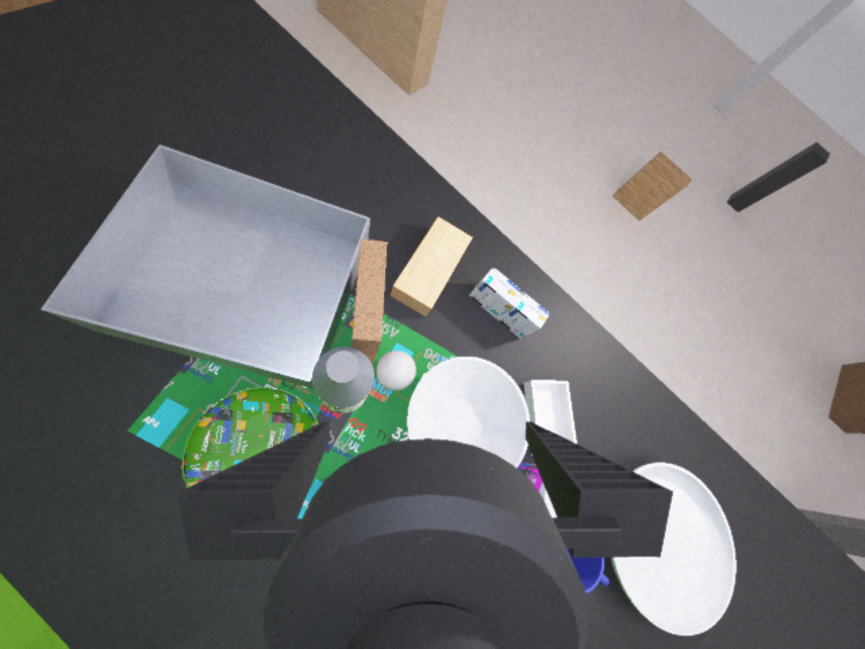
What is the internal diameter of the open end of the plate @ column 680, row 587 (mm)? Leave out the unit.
215

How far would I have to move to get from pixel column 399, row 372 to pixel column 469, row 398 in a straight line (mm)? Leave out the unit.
130

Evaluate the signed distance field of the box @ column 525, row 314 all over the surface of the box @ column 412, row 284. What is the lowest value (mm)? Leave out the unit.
46

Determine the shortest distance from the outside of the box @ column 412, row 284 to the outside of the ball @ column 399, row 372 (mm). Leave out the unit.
79

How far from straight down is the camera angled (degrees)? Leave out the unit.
22

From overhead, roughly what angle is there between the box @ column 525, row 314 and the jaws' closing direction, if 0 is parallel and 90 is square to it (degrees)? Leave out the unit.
38

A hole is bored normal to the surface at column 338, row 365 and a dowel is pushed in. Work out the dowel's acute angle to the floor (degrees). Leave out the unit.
90

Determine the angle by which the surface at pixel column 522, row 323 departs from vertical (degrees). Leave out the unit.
1

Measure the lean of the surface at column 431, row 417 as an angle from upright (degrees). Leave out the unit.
52

